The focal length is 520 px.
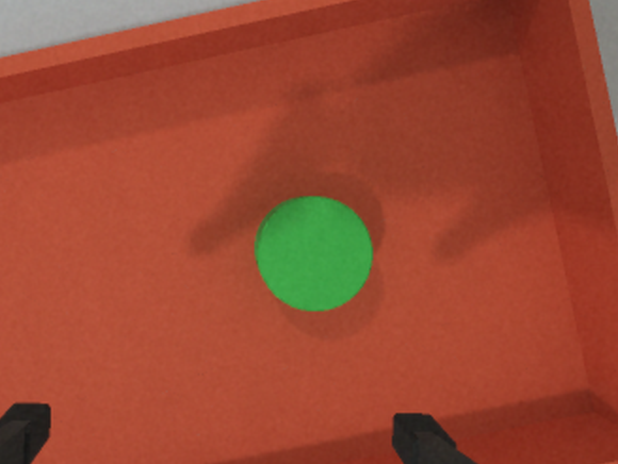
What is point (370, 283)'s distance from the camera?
0.751ft

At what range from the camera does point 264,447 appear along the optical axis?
0.743 ft

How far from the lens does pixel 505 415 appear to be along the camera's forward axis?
242mm

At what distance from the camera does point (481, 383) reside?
240mm

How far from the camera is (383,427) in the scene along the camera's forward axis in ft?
0.768

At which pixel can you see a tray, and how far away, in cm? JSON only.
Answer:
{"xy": [157, 297], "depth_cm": 21.4}

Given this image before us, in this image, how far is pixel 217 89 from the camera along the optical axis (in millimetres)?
213

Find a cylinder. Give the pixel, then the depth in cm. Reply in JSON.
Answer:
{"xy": [313, 253], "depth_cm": 20.1}

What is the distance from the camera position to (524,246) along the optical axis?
239 millimetres

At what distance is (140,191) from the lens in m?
0.210
